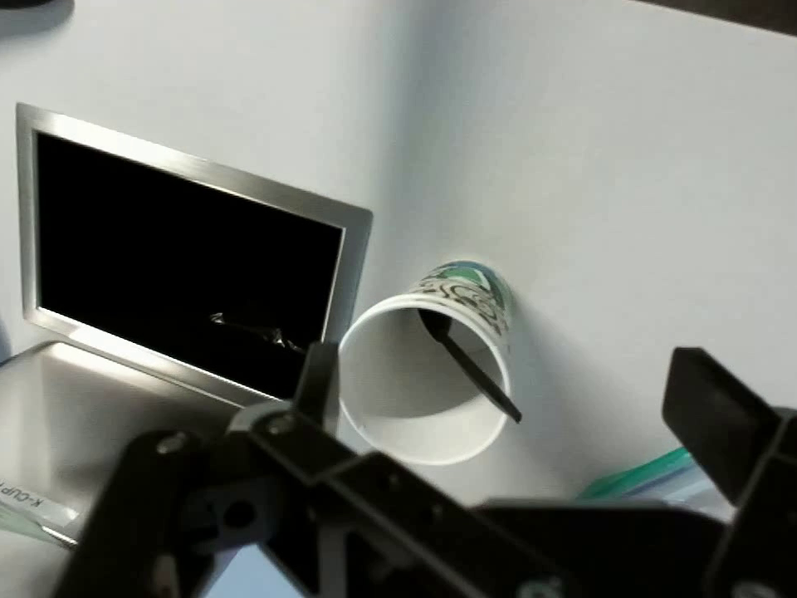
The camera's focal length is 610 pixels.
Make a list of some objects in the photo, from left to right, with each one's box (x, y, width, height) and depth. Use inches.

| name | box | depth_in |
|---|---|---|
| white paper cup | [340, 262, 171, 203] | 13.9 |
| black plastic spoon | [418, 309, 104, 114] | 14.3 |
| teal-lidded plastic container | [577, 448, 156, 72] | 15.5 |

